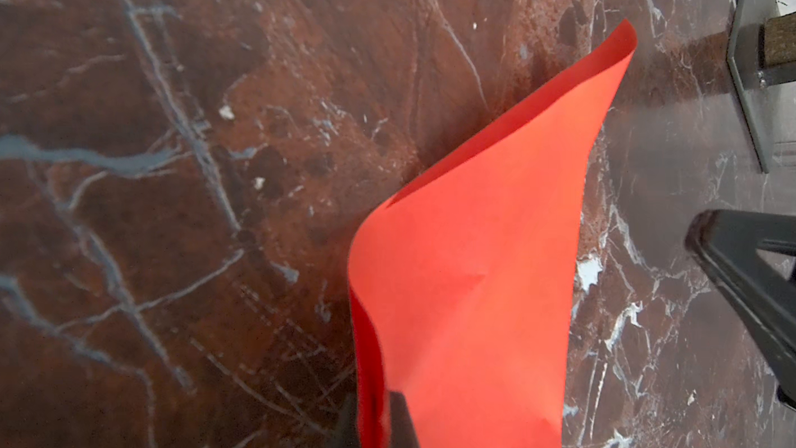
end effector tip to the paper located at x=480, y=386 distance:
4.2 cm
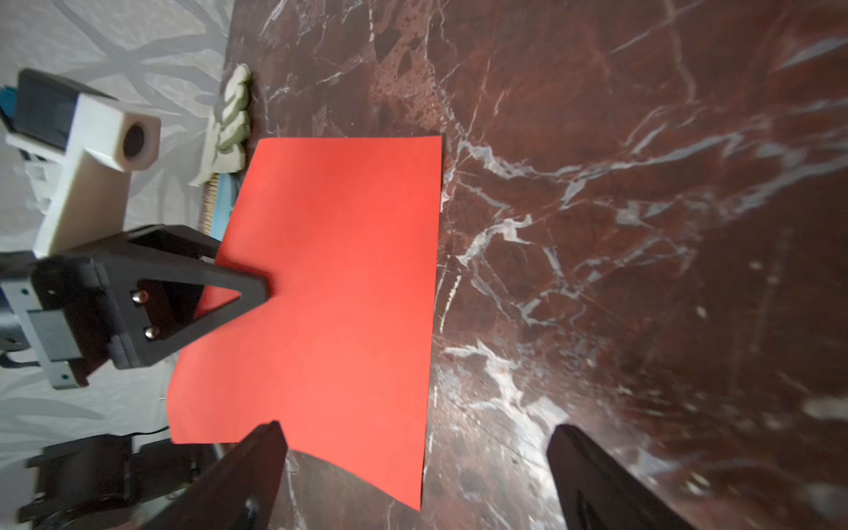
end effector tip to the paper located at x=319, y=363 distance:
11.9 cm
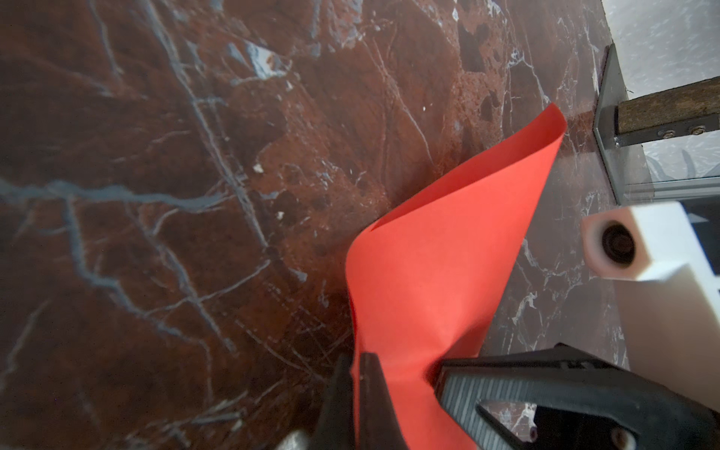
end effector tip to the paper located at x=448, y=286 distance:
5.5 cm
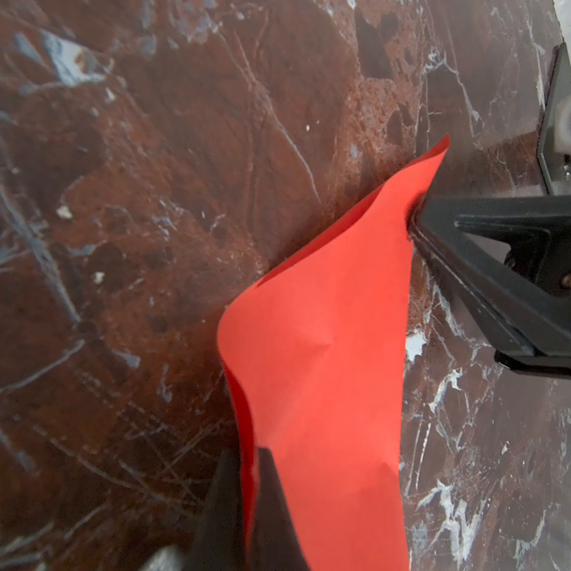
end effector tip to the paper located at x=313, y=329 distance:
4.6 cm
